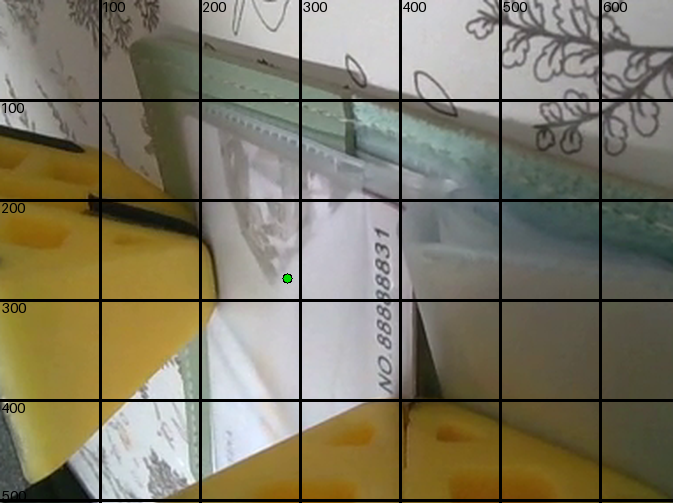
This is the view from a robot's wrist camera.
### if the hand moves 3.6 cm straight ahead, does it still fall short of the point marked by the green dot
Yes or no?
No

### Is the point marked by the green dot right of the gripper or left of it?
left

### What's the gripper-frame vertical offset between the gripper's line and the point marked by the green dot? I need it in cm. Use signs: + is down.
-1.3

